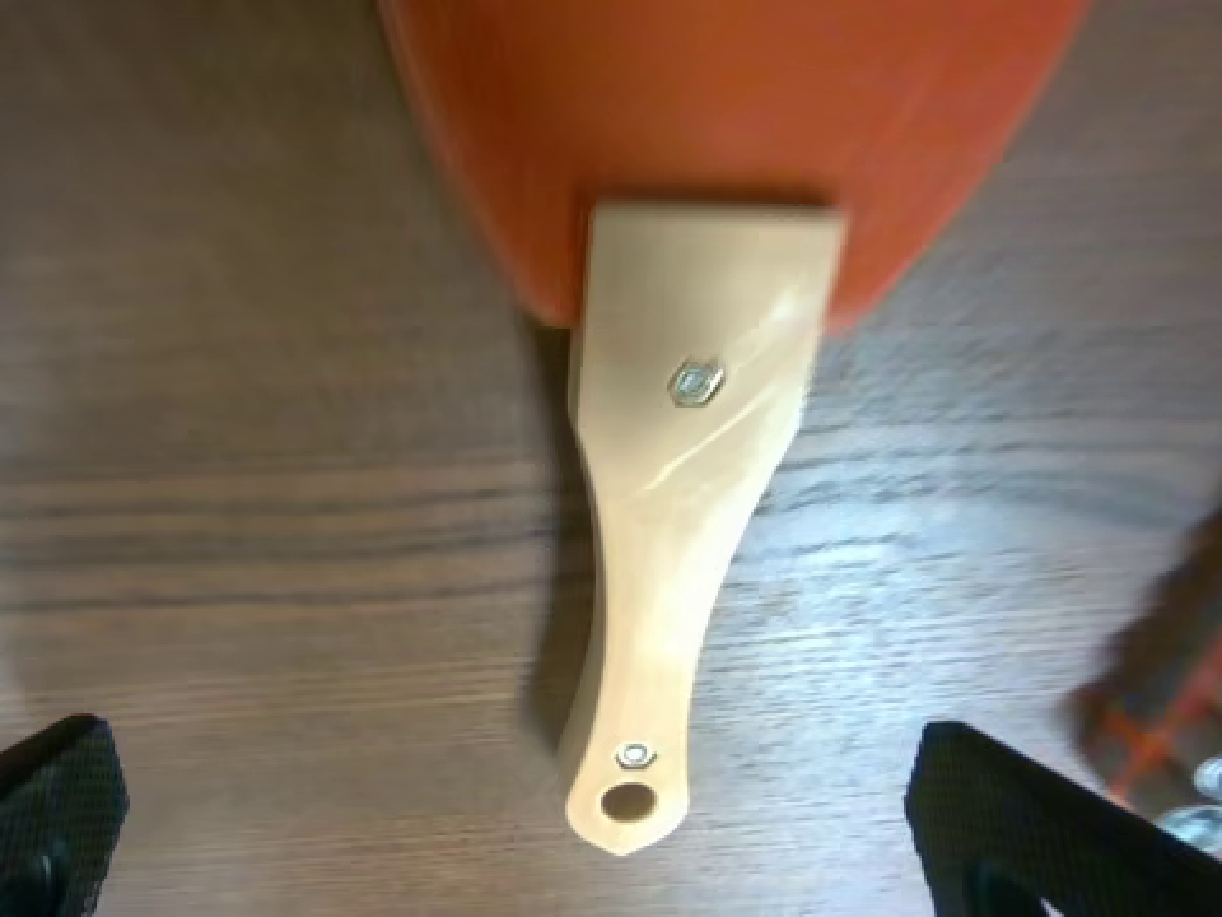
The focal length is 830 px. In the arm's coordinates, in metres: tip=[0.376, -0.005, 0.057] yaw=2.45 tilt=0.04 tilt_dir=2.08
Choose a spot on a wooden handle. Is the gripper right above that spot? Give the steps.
Wooden handle: at (709, 276)
Going straight down, the gripper lands at: (494, 503)
Offset right in the image ≈ 0.029 m
Offset up in the image ≈ 0.045 m
Image right, in the arm's axes = (cos(yaw), sin(yaw)) = (cos(2.45), sin(2.45)) = (-0.770, 0.638)
Image up, in the arm's axes = (-sin(yaw), cos(yaw)) = (-0.638, -0.770)
Move = offset right × image right + offset up × image up = 0.029 × (-0.770, 0.638) + 0.045 × (-0.638, -0.770) = (-0.051, -0.016) m
New position = tip + move = (0.376, -0.005) + (-0.051, -0.016) = (0.325, -0.021) m
Distance to move = √((-0.051)² + (-0.016)²) = 0.053 m
Lined up (within 0.02 m)? 0.053 ≥ 0.02, so no
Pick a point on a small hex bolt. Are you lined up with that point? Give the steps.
Small hex bolt: at (698, 378)
Going straight down, the gripper lands at: (494, 503)
Offset right in the image ≈ 0.030 m
Offset up in the image ≈ 0.030 m
Image right, in the arm's axes = (cos(yaw), sin(yaw)) = (cos(2.45), sin(2.45)) = (-0.770, 0.638)
Image up, in the arm's axes = (-sin(yaw), cos(yaw)) = (-0.638, -0.770)
Move = offset right × image right + offset up × image up = 0.030 × (-0.770, 0.638) + 0.030 × (-0.638, -0.770) = (-0.042, -0.004) m
New position = tip + move = (0.376, -0.005) + (-0.042, -0.004) = (0.334, -0.009) m
Distance to move = √((-0.042)² + (-0.004)²) = 0.042 m
Lined up (within 0.02 m)? 0.042 ≥ 0.02, so no
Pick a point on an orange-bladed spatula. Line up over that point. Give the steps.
Orange-bladed spatula: at (714, 154)
Going straight down, the gripper lands at: (494, 503)
Offset right in the image ≈ 0.030 m
Offset up in the image ≈ 0.061 m
Image right, in the arm's axes = (cos(yaw), sin(yaw)) = (cos(2.45), sin(2.45)) = (-0.770, 0.638)
Image up, in the arm's axes = (-sin(yaw), cos(yaw)) = (-0.638, -0.770)
Move = offset right × image right + offset up × image up = 0.030 × (-0.770, 0.638) + 0.061 × (-0.638, -0.770) = (-0.062, -0.028) m
New position = tip + move = (0.376, -0.005) + (-0.062, -0.028) = (0.314, -0.033) m
Distance to move = √((-0.062)² + (-0.028)²) = 0.068 m
Lined up before moving (within 0.02 m)? 0.068 ≥ 0.02, so no
